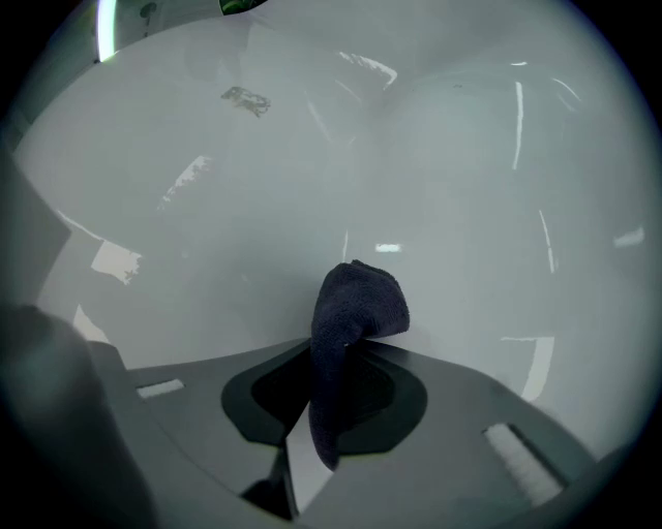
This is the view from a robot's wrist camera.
Need depth of the cloth at [352, 311] from the camera. Around 84 millimeters.
Work out how far the spot at [395, 354] is from the camera's viewpoint. Around 71 millimeters.
Not the pixel distance, the real one: how far is the spot at [395, 354] from the cloth at [352, 311]? Around 32 millimeters.
